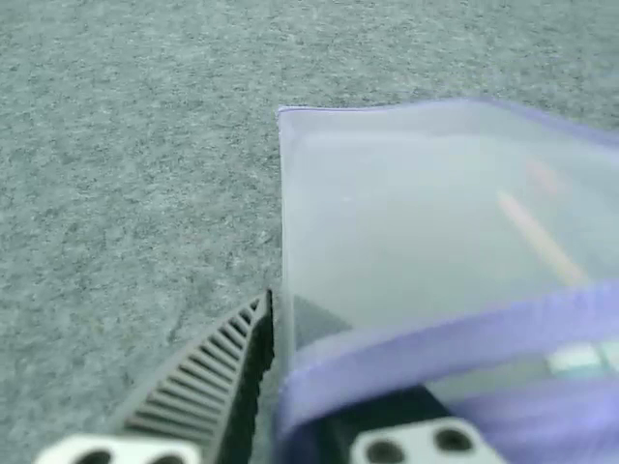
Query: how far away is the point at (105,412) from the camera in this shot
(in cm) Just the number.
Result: 17.8
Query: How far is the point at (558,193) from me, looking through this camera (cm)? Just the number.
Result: 24.2
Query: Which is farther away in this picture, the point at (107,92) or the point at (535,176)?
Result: point at (107,92)
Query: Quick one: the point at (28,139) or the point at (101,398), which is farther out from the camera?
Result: point at (28,139)
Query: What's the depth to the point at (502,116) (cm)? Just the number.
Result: 28.0
